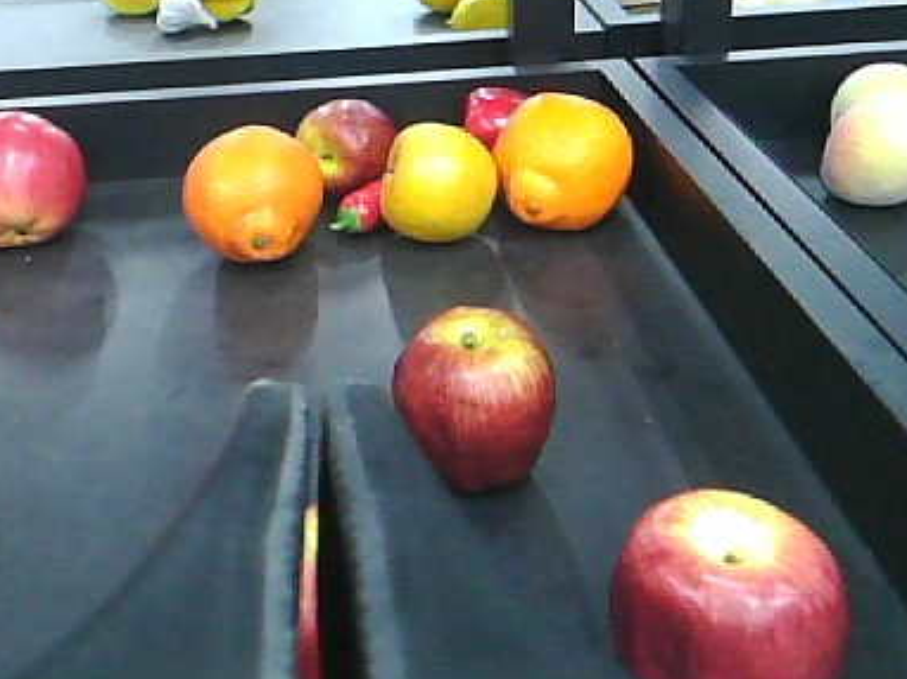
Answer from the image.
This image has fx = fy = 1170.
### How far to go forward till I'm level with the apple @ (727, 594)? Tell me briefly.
20.8 cm forward.

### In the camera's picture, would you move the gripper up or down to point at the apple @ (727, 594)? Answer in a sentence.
Go down to aim at the apple @ (727, 594).

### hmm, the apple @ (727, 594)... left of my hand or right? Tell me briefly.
Right, no doubt.

